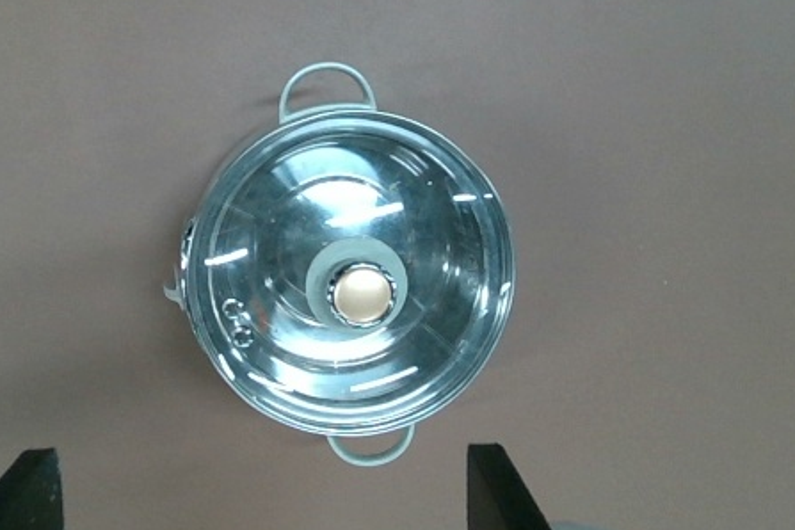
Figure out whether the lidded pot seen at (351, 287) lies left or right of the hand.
right
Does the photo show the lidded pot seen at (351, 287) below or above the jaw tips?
above
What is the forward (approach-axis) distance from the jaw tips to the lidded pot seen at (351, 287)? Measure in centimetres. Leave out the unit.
28.5
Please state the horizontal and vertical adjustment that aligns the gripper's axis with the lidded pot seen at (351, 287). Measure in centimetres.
4.0 right, 2.6 down
